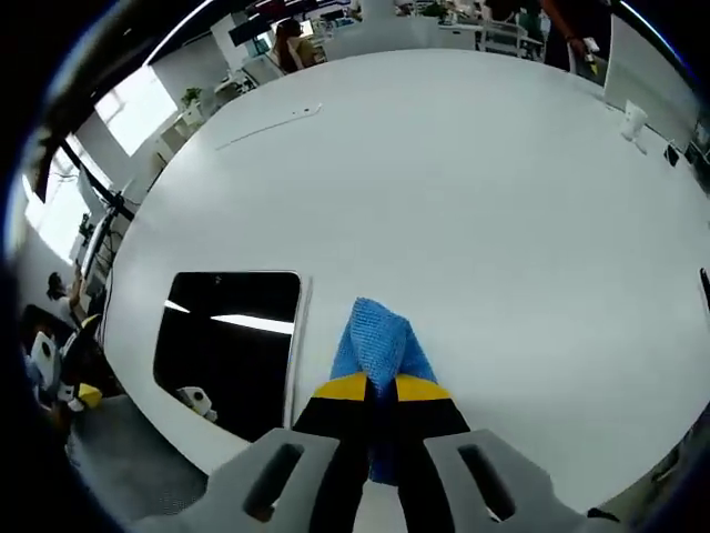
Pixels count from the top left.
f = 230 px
**Depth comparison between the spot at pixel [306, 277] and the spot at pixel [274, 179]: which is farther? Answer in a sentence.**
The spot at pixel [274, 179] is the farther one.

**checking depth order, the spot at pixel [419, 204] or the spot at pixel [412, 104] nearer the camera? Answer in a sentence.**
The spot at pixel [419, 204] sits closer.

**what is distance of the spot at pixel [316, 400] to the camera
In m, please. Tell me briefly.**
Depth: 0.079 m.

**Find the distance between the spot at pixel [209, 398] and the camera. In m, please. Tell me briefly.**
About 0.155 m.

**Say how far the spot at pixel [209, 398] is from the spot at pixel [412, 104]. In m, please. Tell me briefly.**
~0.486 m

**Give me the range from the camera to the spot at pixel [507, 290]. In m, please. Tell me briefly.**
0.157 m, roughly.

